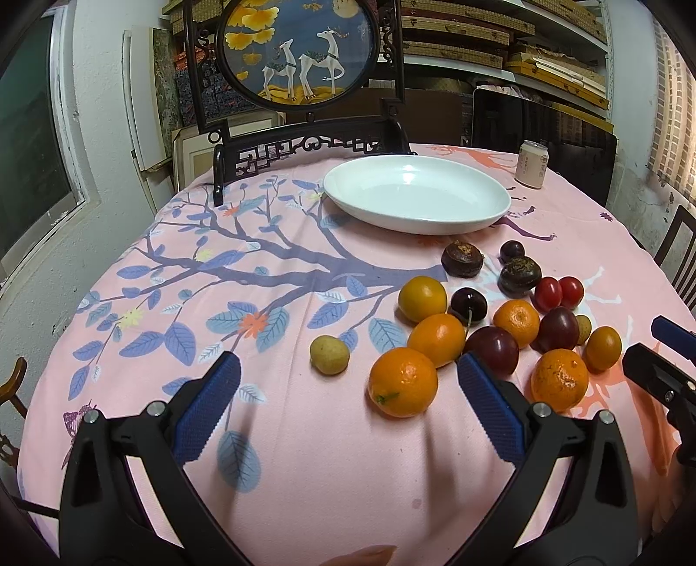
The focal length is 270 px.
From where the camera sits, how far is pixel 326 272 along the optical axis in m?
0.249

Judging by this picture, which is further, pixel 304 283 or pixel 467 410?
pixel 304 283

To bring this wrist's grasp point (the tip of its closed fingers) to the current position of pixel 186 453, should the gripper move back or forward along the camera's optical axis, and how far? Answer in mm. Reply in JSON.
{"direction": "back", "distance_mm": 74}

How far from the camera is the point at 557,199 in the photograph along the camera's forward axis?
0.387 meters

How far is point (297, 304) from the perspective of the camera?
0.219m

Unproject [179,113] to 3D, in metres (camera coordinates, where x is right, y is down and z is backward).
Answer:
(-0.977, -0.940, -1.102)

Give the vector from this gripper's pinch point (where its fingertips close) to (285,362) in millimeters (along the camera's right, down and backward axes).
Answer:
(-43, 25, -45)

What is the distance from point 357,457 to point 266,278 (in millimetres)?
176

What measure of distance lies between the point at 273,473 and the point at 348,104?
1.278 metres

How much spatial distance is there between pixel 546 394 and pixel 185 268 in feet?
1.162

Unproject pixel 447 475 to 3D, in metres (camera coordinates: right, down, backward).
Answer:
(0.056, 0.112, -0.112)

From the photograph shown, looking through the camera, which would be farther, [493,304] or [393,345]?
[493,304]

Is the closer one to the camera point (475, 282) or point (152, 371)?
point (152, 371)

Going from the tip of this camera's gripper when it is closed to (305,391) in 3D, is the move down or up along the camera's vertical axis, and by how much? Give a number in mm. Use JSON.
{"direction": "down", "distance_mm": 39}

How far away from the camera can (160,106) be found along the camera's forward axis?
94.5 centimetres

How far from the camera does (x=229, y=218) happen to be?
35.0 centimetres

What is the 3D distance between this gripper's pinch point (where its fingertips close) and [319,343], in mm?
43

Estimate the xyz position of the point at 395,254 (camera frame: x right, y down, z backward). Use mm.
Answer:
(48, -21, -265)

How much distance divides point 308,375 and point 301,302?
6.9 centimetres

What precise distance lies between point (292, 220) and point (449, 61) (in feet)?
3.863

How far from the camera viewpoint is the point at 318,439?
135 mm

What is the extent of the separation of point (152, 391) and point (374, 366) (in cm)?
16.9

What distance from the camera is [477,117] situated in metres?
0.925

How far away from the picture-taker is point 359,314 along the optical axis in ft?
0.686

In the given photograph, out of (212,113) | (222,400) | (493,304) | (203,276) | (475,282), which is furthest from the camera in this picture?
(212,113)

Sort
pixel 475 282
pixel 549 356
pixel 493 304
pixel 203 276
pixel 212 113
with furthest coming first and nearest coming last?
pixel 212 113 → pixel 203 276 → pixel 475 282 → pixel 493 304 → pixel 549 356

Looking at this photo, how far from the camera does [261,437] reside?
0.134 m
